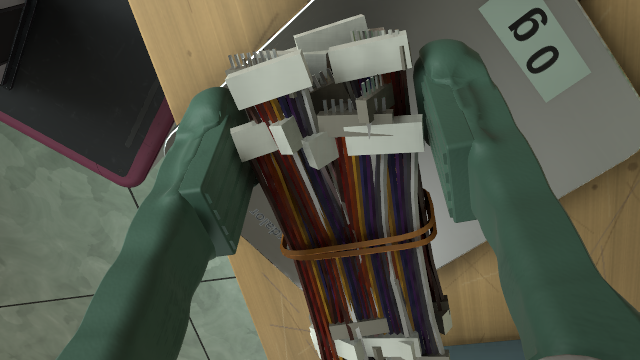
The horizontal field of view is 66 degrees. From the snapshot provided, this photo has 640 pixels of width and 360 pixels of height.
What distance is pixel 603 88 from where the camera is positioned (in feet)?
0.79

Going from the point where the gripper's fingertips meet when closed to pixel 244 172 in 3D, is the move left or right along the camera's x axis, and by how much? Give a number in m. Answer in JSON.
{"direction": "left", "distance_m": 0.023}

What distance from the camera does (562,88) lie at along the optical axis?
0.797 ft

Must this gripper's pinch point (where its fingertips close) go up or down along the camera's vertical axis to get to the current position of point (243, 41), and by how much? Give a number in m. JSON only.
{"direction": "up", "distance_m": 0.057}

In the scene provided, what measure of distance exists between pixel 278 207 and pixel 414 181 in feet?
0.12

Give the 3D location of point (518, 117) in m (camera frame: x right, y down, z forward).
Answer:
(0.102, -0.032, 0.252)

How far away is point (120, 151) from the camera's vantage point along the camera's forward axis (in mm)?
881

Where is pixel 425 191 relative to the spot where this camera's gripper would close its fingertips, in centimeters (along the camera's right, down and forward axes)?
(2.8, 2.1, 1.1)

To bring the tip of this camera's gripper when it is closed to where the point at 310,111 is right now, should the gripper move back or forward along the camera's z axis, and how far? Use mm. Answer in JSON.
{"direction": "back", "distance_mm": 18}

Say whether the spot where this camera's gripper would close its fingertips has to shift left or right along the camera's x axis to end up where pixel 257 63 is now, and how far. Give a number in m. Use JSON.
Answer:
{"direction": "left", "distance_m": 0.019}

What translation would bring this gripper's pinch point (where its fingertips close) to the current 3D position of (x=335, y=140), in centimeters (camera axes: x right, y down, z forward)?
(0.0, 0.8, -1.3)

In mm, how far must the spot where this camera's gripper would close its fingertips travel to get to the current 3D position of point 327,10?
119

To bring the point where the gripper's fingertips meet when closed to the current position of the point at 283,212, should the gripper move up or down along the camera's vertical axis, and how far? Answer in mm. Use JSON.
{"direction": "down", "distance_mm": 26}

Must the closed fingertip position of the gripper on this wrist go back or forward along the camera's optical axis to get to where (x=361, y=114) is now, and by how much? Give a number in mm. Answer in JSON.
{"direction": "back", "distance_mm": 21}

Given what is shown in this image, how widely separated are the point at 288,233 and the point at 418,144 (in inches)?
1.74

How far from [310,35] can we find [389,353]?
0.10m

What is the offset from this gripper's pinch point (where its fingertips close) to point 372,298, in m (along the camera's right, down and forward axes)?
(0.012, 0.053, 0.010)

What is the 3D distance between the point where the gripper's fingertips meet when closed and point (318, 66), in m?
0.02

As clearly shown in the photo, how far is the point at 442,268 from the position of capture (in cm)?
32.5

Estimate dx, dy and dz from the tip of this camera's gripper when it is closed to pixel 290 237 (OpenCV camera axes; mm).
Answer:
(-12, 34, 2)
